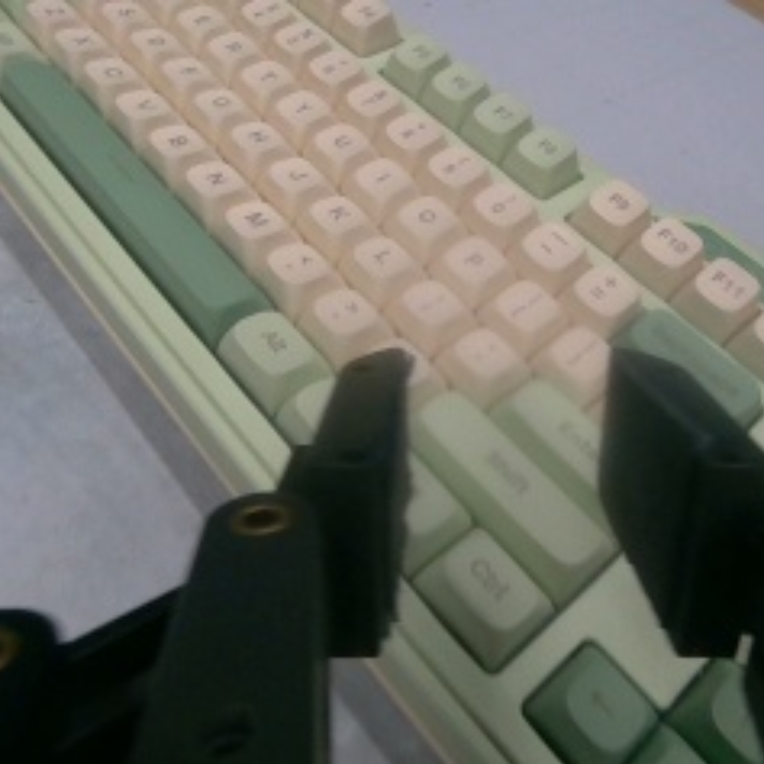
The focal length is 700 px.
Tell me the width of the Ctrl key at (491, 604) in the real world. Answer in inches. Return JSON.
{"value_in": 0.9}
